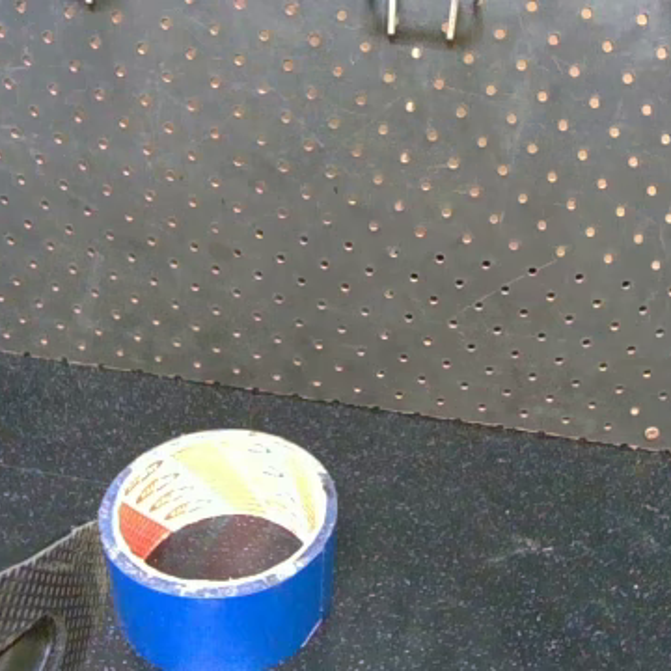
Q: Forward distance along the gripper's pointing direction, fingertips to the blue tape roll at column 220, row 548 (centimeters)? Reply in plain English.
A: 12.8 centimeters or so.
Q: How far must I translate sideways so my jaws align with the blue tape roll at column 220, row 548 (centimeters)? Reply in plain English.
A: About 8.3 centimeters to the left.
Q: Report the blue tape roll at column 220, row 548's offset above or below the gripper's aim line in the tool frame. Measure in centimeters. Reply in plain English.
A: Nudge it 14.5 centimeters down.
